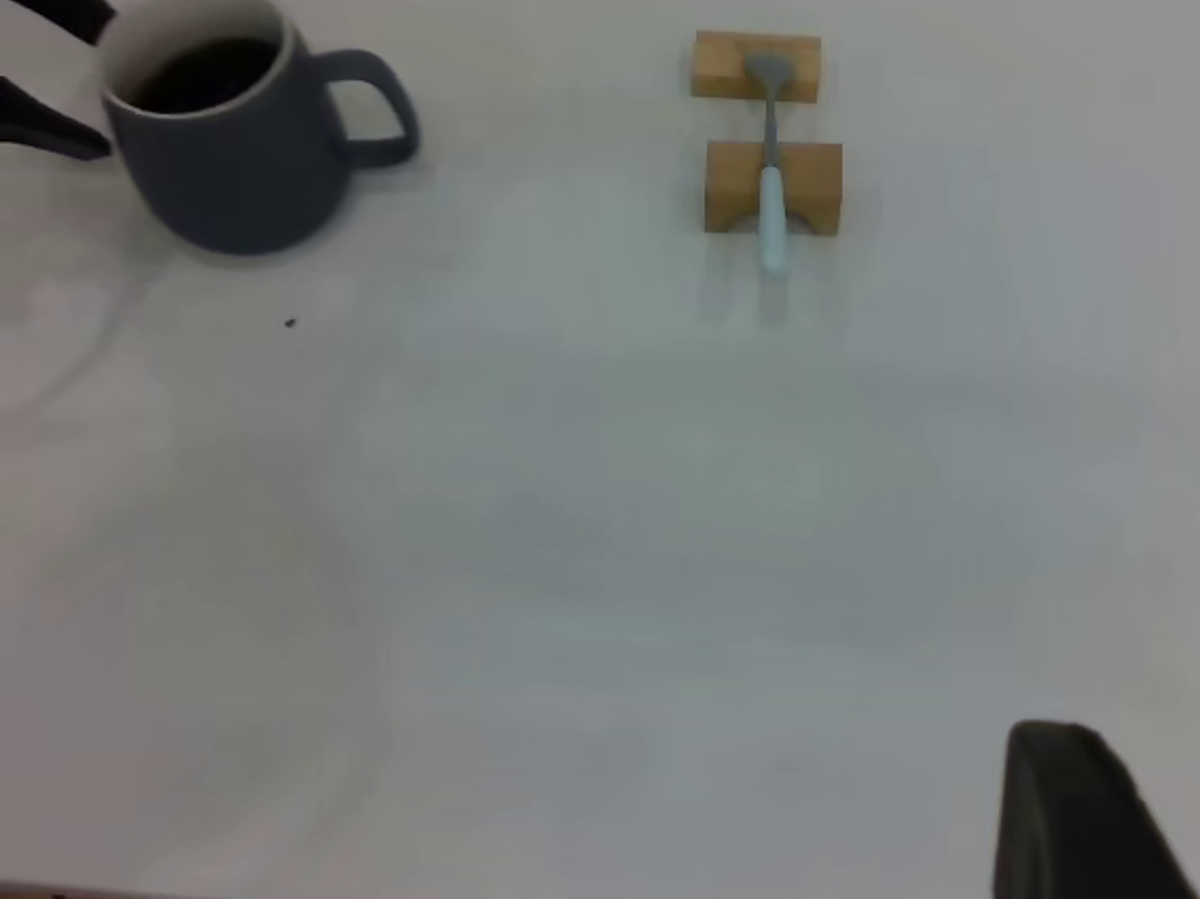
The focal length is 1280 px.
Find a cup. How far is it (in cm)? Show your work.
Pixel: (242, 174)
Edge pixels: (136, 185), (308, 52)
Size in the image = sqrt((308 - 136)^2 + (185 - 52)^2) = 217 px
Actual size: about 9.2 cm
Depth = focal length * actual size / size in the image = 1280 * 9.2 / 217 = 54.3 cm
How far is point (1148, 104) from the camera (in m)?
0.62
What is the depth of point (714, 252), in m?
0.58
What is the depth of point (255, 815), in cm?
45.1
